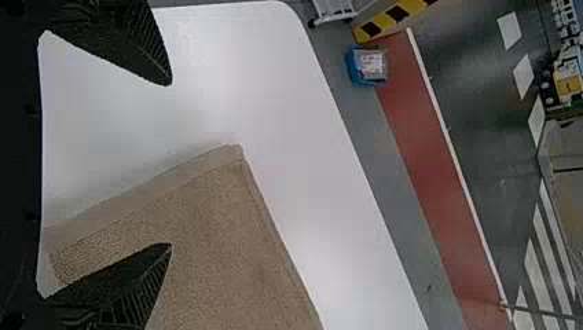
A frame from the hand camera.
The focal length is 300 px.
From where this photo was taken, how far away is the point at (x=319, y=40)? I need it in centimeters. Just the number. 172.4
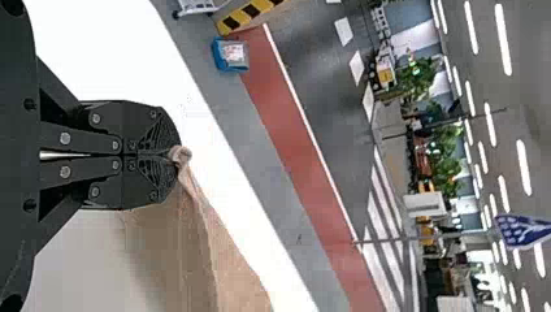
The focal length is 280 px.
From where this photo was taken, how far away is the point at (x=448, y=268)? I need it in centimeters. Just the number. 824.1
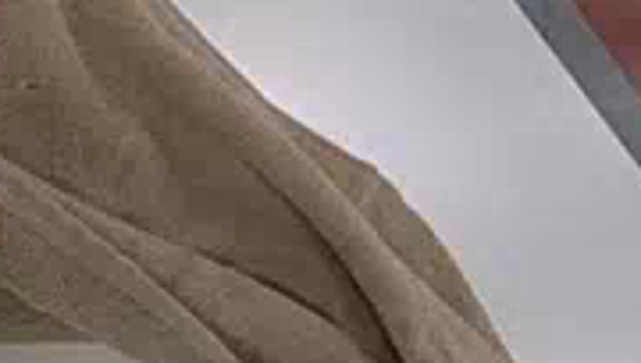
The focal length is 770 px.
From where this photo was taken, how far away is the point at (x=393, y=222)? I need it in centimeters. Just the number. 44.5
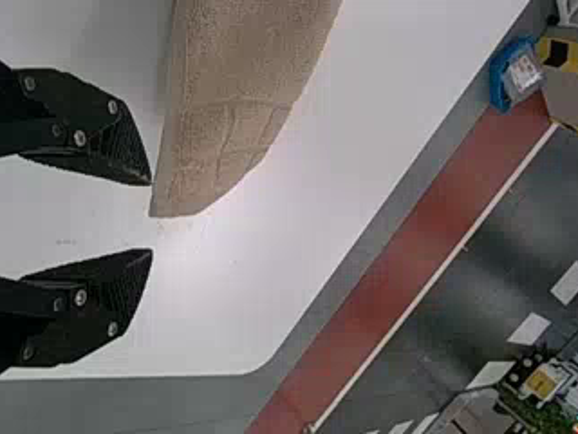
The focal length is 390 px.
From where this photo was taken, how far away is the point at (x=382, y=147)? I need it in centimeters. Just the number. 42.9
